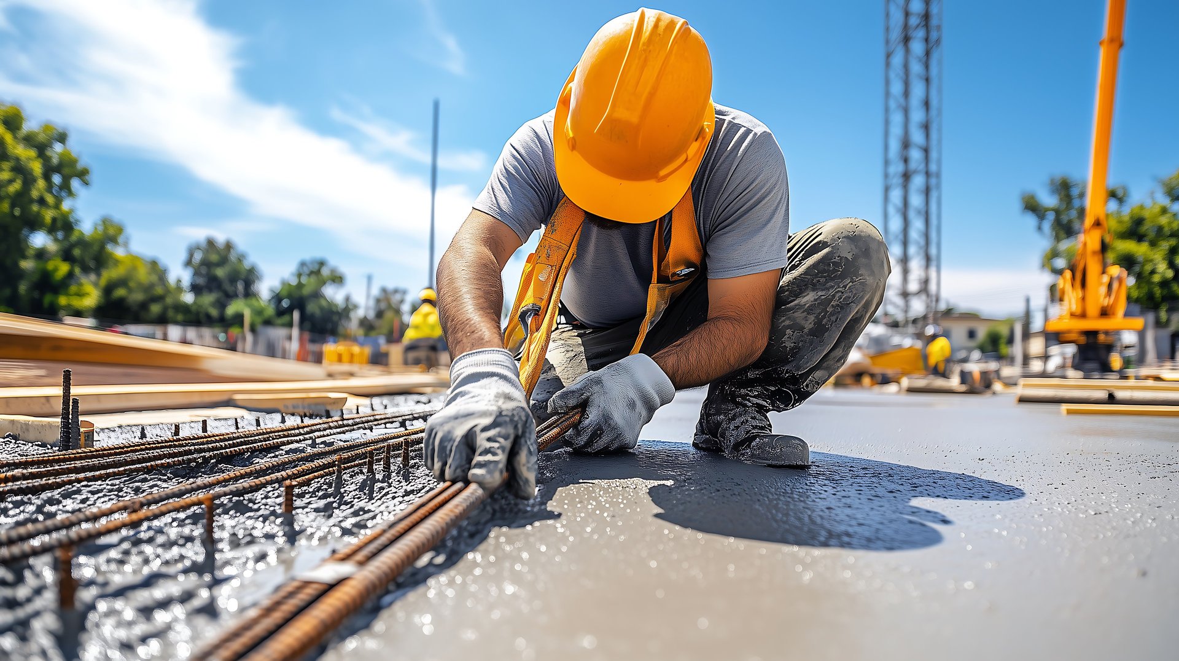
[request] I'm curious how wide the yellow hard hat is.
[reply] 0.218 meters
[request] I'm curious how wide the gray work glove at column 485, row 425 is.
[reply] 0.125 meters
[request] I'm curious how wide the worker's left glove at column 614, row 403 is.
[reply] 0.121 meters
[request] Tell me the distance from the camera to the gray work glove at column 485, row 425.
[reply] 0.829 meters
